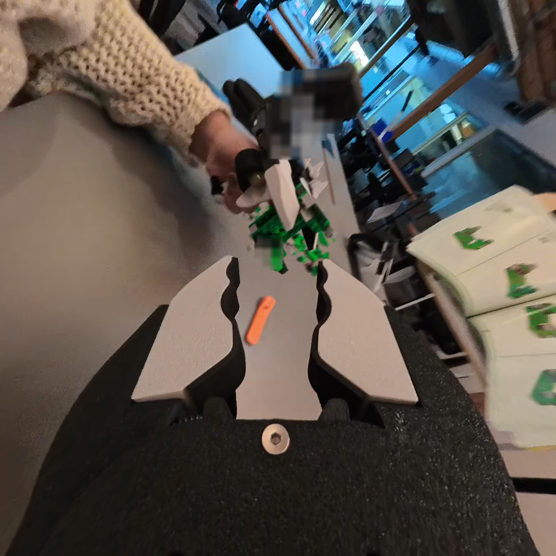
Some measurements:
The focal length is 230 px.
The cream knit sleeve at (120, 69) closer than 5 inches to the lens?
No

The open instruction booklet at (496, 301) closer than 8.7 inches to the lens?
No

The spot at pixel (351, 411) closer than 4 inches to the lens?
Yes

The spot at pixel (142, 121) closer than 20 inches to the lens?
Yes

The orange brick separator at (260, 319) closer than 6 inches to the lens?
No

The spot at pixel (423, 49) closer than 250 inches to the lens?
Yes

